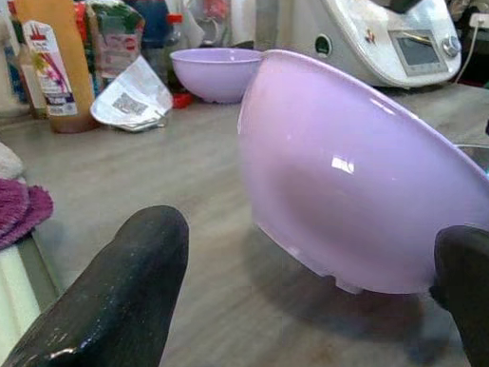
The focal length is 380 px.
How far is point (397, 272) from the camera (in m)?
0.14
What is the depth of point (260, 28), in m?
0.72
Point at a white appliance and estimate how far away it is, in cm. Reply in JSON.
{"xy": [386, 48], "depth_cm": 62.8}
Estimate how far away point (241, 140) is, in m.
0.16
